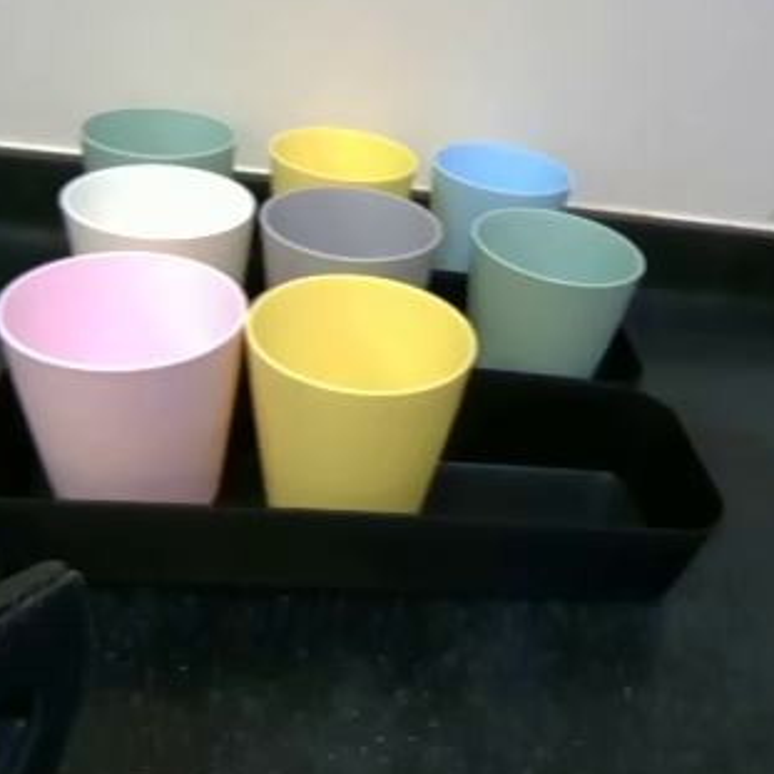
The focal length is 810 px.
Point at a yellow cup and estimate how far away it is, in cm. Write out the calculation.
Pixel: (362, 344)
Endpoints: (354, 507), (364, 276)
Size in the image = √((364 − 354)² + (507 − 276)²) = 231 px
Physical size ≈ 8.2 cm
Distance = focal length × physical size / size in the image = 810 × 8.2 / 231 = 28.8 cm
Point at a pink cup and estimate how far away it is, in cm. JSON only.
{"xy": [118, 324], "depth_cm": 28.2}
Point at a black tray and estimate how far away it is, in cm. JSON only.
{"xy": [593, 464], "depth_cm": 34.5}
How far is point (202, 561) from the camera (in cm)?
26.6
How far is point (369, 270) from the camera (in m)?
0.299
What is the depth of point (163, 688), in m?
0.242
